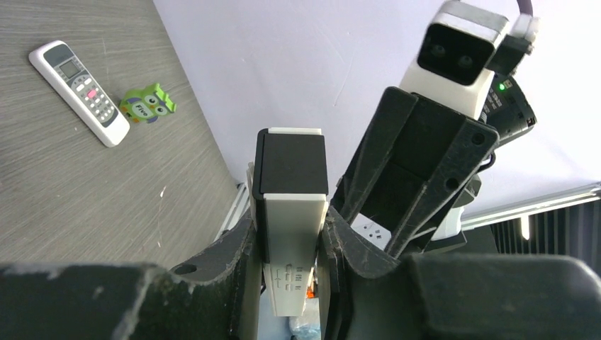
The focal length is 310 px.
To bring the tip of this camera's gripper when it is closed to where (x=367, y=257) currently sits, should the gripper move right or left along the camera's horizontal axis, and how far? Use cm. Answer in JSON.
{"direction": "right", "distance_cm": 2.0}

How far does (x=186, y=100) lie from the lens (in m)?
0.68

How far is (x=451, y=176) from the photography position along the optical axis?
0.621 feet

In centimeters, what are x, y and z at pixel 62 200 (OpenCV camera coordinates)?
(-26.0, 3.2, 33.0)

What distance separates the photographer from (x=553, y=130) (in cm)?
76.5

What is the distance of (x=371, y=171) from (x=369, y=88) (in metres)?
0.59

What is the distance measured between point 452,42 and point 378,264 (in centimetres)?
16.6

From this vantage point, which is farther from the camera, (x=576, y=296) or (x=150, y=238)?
(x=150, y=238)

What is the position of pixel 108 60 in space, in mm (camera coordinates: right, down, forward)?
(-293, -169, 463)

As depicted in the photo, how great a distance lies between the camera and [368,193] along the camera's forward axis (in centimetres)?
21.0

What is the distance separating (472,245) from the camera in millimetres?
1003

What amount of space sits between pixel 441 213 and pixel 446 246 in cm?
33.5

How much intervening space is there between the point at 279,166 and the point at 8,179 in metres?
0.33

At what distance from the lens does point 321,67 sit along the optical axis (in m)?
0.73

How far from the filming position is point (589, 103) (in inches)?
28.95

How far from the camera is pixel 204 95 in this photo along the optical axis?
74.4 cm

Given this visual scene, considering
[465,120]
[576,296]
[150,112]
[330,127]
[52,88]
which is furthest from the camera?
[330,127]

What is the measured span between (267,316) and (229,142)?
17.76 inches

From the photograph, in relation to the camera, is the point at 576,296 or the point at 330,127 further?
the point at 330,127

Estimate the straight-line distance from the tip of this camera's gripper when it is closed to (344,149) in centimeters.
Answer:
67.4

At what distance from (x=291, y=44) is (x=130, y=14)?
0.33 meters

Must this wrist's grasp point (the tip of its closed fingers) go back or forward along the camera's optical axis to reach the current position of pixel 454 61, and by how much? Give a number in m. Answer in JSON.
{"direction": "forward", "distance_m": 0.041}

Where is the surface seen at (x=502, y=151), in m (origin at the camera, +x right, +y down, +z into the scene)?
(0.528, -0.049, 0.792)

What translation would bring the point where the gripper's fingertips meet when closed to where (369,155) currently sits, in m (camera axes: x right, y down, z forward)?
(0.049, -0.028, 0.052)

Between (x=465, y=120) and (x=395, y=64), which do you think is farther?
(x=395, y=64)

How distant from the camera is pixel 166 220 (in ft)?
1.61

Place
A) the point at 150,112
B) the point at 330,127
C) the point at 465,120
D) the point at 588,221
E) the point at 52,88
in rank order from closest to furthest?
the point at 465,120, the point at 52,88, the point at 150,112, the point at 330,127, the point at 588,221
